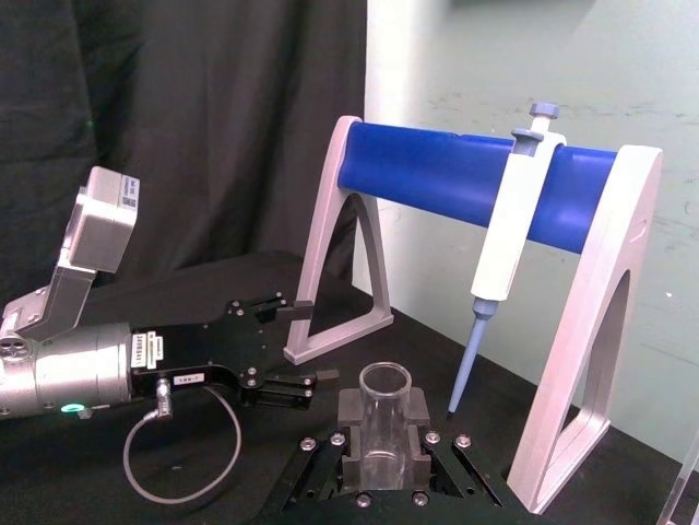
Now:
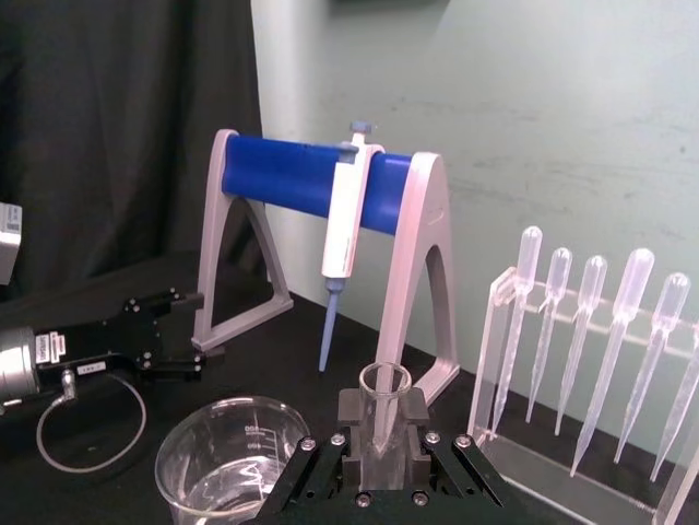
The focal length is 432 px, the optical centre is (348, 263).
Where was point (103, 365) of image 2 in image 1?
[201, 377]
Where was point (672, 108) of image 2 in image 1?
out of view
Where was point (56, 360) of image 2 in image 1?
[152, 366]
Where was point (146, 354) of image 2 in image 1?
[251, 370]
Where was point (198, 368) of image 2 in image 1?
[308, 393]
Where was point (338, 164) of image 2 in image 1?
[511, 156]
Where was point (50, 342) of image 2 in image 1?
[147, 344]
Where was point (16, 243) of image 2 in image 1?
[131, 223]
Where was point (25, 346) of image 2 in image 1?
[122, 345]
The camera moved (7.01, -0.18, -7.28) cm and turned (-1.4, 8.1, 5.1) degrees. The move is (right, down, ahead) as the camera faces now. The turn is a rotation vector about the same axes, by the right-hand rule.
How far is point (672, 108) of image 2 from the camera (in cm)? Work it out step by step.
Same point in image 1: out of view, so can't triangulate
Depth ≈ 55.3 cm
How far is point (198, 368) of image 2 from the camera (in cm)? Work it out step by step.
Same point in image 1: (308, 393)
Lens distortion: small
Without the rotation = (308, 393) rotated by (1.4, -8.1, -5.1) degrees = (257, 390)
Shift in x = 257 − 198 = 59 px
Pixels from centre = 257 − 348 = -91 px
Depth = (focal length × move right − pixels from centre × move ahead) ÷ shift = (432 × 7.01 − (-91) × (-7.28)) ÷ 59 = (3028.32 − 662.48) ÷ 59 = 2365.84 ÷ 59 = 40.1 cm
